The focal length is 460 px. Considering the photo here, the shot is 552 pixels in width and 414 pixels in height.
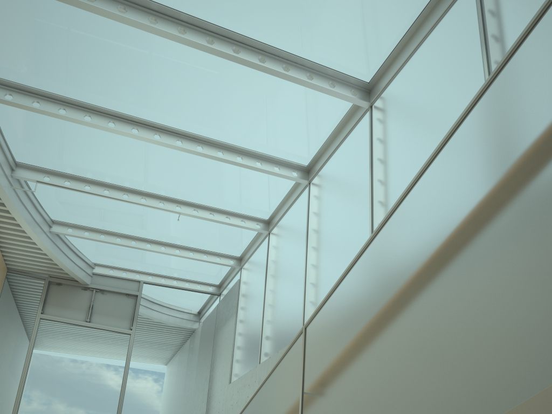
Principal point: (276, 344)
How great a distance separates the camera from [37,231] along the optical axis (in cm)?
833

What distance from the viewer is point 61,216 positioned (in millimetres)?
8679

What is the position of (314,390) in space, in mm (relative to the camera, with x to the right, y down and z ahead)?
(179, 219, 2156)

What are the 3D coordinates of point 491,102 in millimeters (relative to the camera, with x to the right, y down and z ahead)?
(651, -728, 1381)

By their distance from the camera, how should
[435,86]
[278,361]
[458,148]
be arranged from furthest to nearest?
[435,86] > [278,361] > [458,148]

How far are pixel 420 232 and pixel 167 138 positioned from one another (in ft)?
19.0

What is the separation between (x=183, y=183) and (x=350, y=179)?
3.10 metres

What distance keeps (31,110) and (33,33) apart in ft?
3.24

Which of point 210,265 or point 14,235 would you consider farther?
point 210,265

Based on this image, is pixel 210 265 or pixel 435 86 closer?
pixel 435 86

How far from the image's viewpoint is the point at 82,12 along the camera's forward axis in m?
4.78

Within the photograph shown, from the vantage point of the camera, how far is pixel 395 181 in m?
4.83

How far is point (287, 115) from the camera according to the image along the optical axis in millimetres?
6133

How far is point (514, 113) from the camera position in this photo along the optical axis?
4.23 feet

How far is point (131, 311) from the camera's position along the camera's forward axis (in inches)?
425

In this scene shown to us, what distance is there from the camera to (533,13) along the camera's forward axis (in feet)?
11.3

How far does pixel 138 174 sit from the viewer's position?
740 centimetres

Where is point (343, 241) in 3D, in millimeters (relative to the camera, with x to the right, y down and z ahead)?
(838, -1278, 5721)

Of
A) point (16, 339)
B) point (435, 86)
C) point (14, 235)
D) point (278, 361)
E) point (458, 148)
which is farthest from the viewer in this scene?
point (16, 339)

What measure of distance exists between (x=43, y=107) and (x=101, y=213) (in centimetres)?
282

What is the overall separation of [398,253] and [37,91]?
606cm

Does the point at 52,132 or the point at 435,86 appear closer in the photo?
the point at 435,86

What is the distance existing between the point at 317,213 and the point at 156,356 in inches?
224
